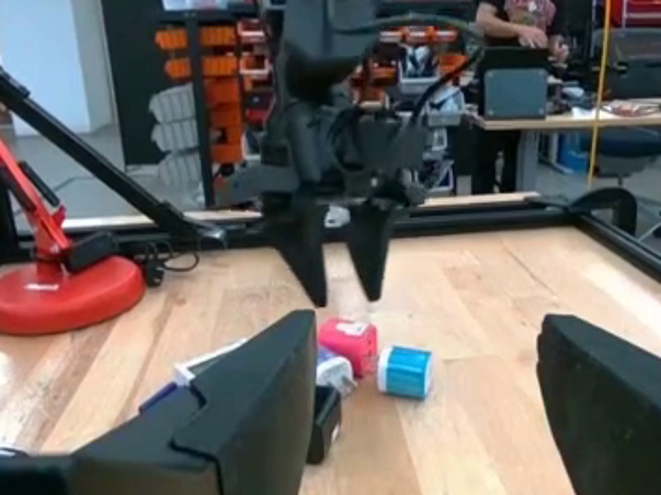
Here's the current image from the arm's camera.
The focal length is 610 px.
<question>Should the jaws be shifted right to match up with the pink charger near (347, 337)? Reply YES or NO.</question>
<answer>NO</answer>
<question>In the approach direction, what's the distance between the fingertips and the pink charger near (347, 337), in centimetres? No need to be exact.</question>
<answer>around 29 centimetres</answer>
